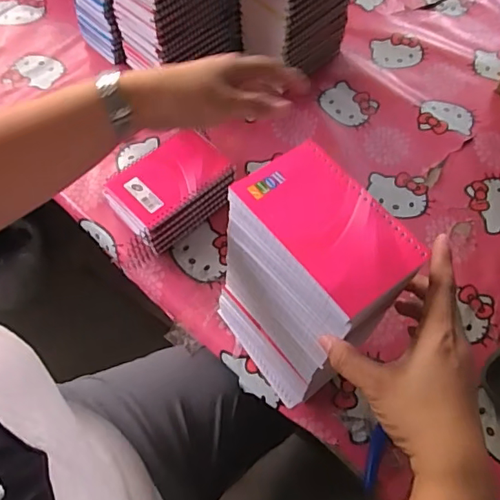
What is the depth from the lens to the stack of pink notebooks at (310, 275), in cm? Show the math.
Opposite edges: (367, 191), (232, 333)
Actual size across the view: about 17.8 cm
Size in pixels = sqrt((367 - 232)^2 + (333 - 191)^2) = 196 px
Focal length: about 500 px
Depth = focal length * actual size / size in pixels = 500 * 17.8 / 196 = 45.4 cm
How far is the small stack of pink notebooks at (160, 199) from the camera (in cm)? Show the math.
Opposite edges: (126, 224), (220, 152)
Actual size across the view: about 14.3 cm
Size in pixels = sqrt((220 - 126)^2 + (224 - 152)^2) = 118 px
Depth = focal length * actual size / size in pixels = 500 * 14.3 / 118 = 60.6 cm
